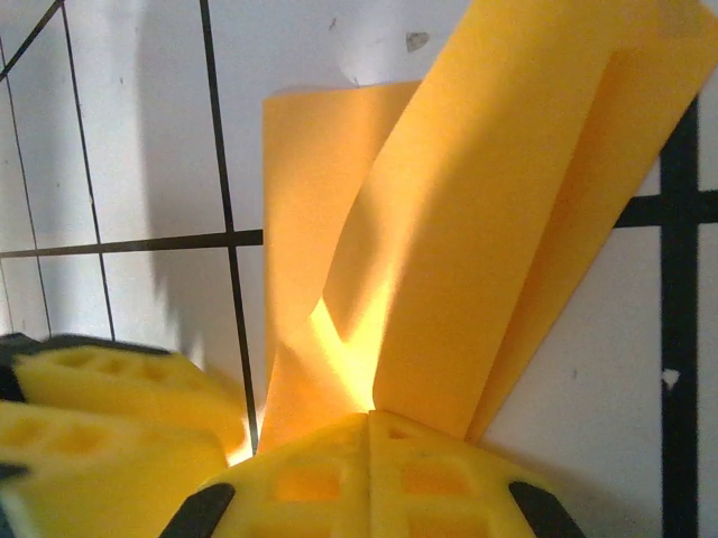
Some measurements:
How far are pixel (61, 365) and pixel (111, 298) from each other, in m? Round it. Close to 0.07 meters.
If you stretched a string from pixel (447, 83) straight to pixel (563, 173), how long would it be, in m? Round it. It's about 0.02 meters.
I'd like the distance from the camera to pixel (152, 473). Give it in m. Round it. 0.09 meters or so.
Find the distance between pixel (447, 83) and the camera. Give it in m. Round it. Looks like 0.07 meters.
Depth estimate for pixel (563, 173), please. Give it in m. Round it. 0.06 meters or so.
Which of pixel (61, 365) and pixel (111, 298) is at the front, depth-wise? pixel (61, 365)
How much deeper does pixel (175, 277) sit in the image than pixel (296, 268), in m? Round it. Around 0.04 meters deeper.
